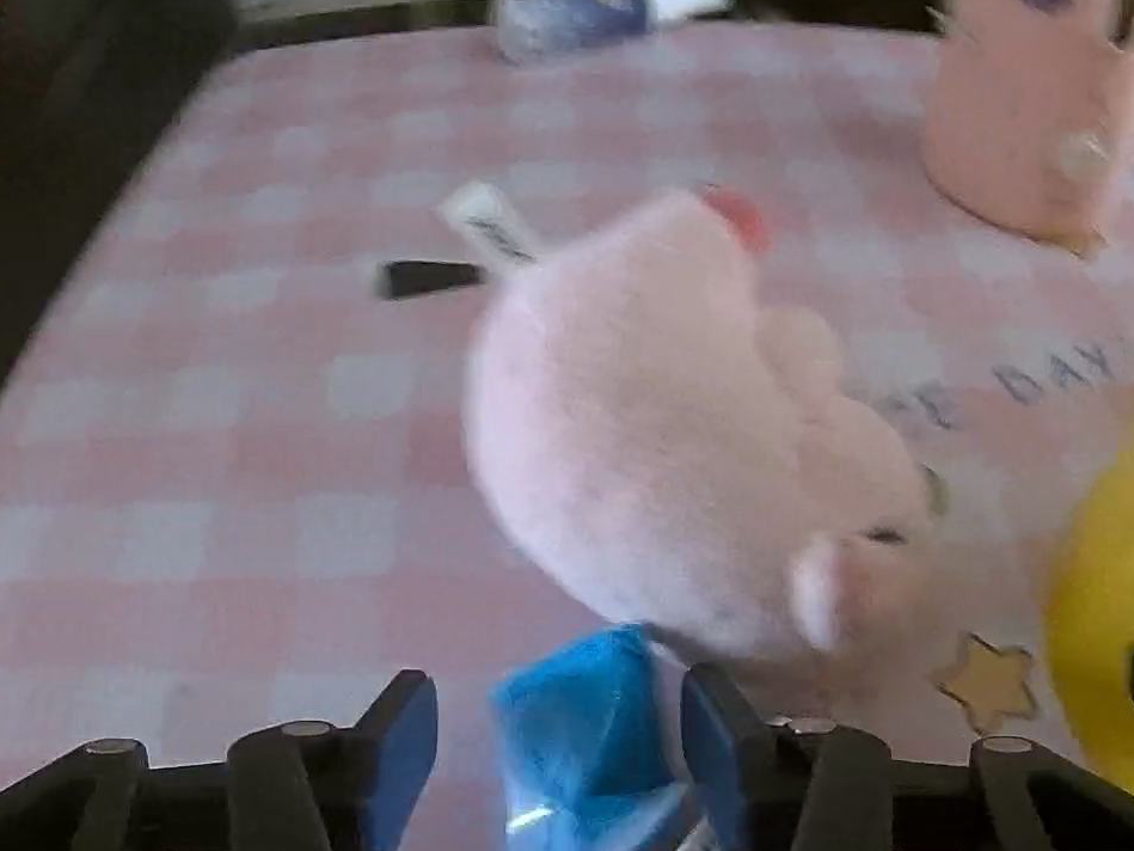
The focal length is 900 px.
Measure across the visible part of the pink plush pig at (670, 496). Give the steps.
Actual size ≈ 6.8 cm
Edges: (550, 574), (840, 387)
Size in pixels = sqrt((840 - 550)^2 + (574 - 387)^2) = 345 px
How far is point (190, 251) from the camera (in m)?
0.305
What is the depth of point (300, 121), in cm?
36.3
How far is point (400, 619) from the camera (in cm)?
20.5
